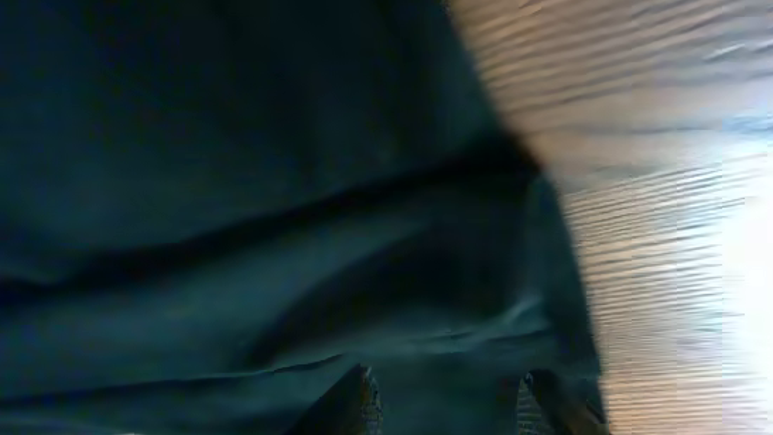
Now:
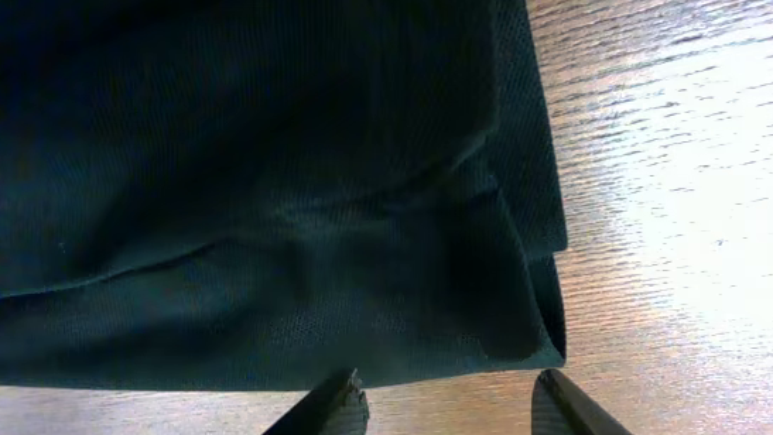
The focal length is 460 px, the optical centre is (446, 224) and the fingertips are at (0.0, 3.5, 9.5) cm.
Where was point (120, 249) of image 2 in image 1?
[282, 352]
